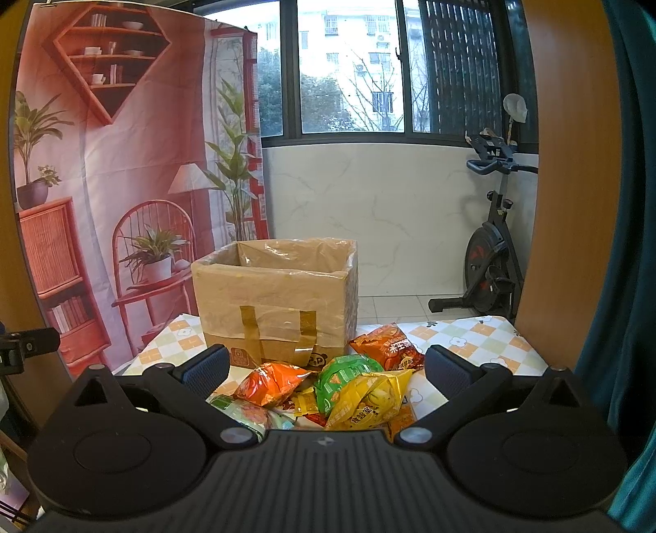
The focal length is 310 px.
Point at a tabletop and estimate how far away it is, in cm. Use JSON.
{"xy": [472, 336], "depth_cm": 65.0}
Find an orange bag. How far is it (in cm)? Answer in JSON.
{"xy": [273, 383], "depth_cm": 44.2}
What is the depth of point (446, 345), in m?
0.630
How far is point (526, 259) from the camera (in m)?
1.472
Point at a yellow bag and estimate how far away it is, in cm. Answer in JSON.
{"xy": [369, 400], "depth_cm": 36.2}
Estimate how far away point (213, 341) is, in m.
0.573
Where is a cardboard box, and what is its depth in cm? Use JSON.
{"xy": [275, 299], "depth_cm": 50.4}
